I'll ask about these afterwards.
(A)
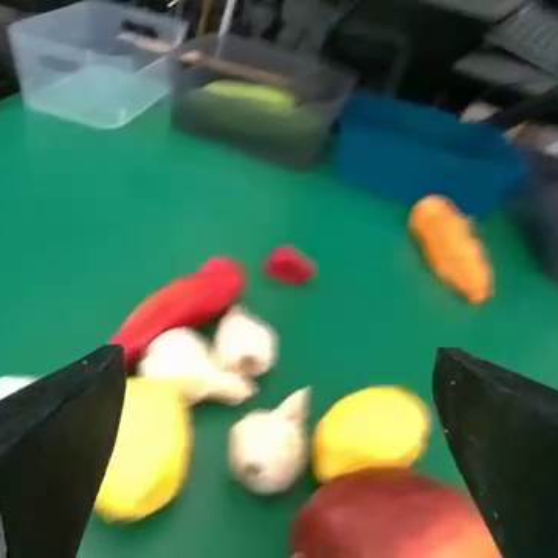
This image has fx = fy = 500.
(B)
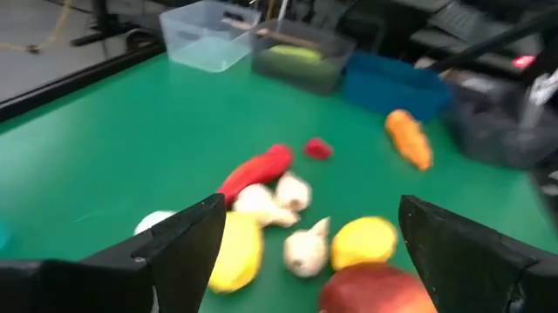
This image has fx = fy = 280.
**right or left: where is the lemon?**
Right.

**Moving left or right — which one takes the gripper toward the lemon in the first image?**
Right.

